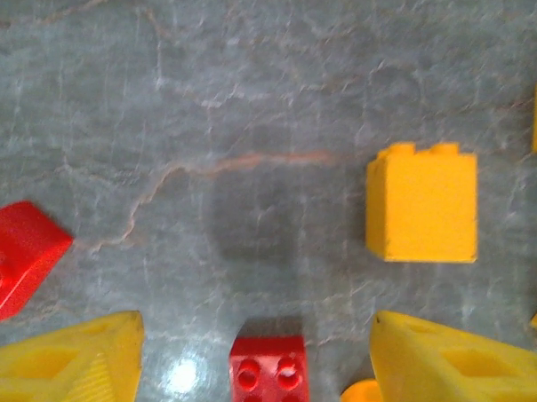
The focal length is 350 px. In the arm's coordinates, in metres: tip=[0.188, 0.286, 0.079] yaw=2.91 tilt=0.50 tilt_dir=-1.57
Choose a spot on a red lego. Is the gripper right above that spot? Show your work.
Red lego: pixel (268, 374)
Spot straight below the gripper: (274, 279)
Error right in the picture ~ -0.001 m
Error up in the picture ~ -0.035 m
Picture right, in the arm's axes = (cos(yaw), sin(yaw)) = (cos(2.91), sin(2.91)) = (-0.973, 0.230)
Picture up, in the arm's axes = (-sin(yaw), cos(yaw)) = (-0.230, -0.973)
Move = error right * picture right + error up * picture up = -0.001 * (-0.973, 0.230) + (-0.035) * (-0.230, -0.973) = (0.009, 0.034) m
Target = tip + move = (0.188, 0.286) + (0.009, 0.034) = (0.197, 0.320) m
Length of the move = sqrt(0.009**2 + 0.034**2) = 0.035 m
Lined up (within 0.02 m)? 0.035 >= 0.02, so no
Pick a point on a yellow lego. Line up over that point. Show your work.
Yellow lego: pixel (423, 203)
Spot straight below the gripper: (274, 279)
Error right in the picture ~ 0.056 m
Error up in the picture ~ 0.035 m
Picture right, in the arm's axes = (cos(yaw), sin(yaw)) = (cos(2.91), sin(2.91)) = (-0.973, 0.230)
Picture up, in the arm's axes = (-sin(yaw), cos(yaw)) = (-0.230, -0.973)
Move = error right * picture right + error up * picture up = 0.056 * (-0.973, 0.230) + 0.035 * (-0.230, -0.973) = (-0.063, -0.021) m
Target = tip + move = (0.188, 0.286) + (-0.063, -0.021) = (0.125, 0.265) m
Length of the move = sqrt((-0.063)**2 + (-0.021)**2) = 0.066 m
Already lined up (within 0.02 m)? 0.066 >= 0.02, so no
